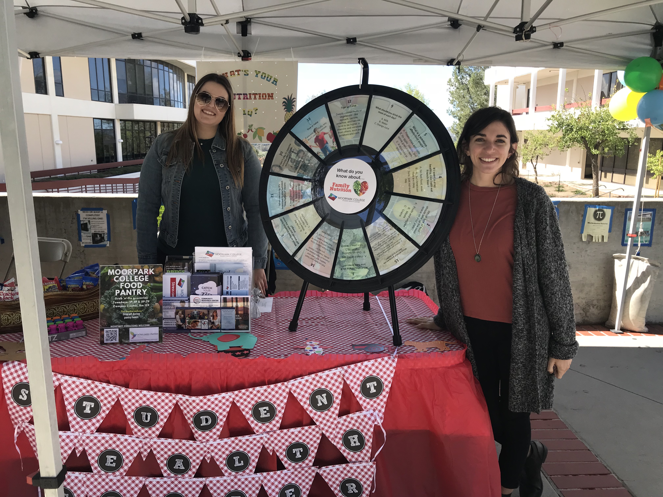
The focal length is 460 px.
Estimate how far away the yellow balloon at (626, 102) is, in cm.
387.7
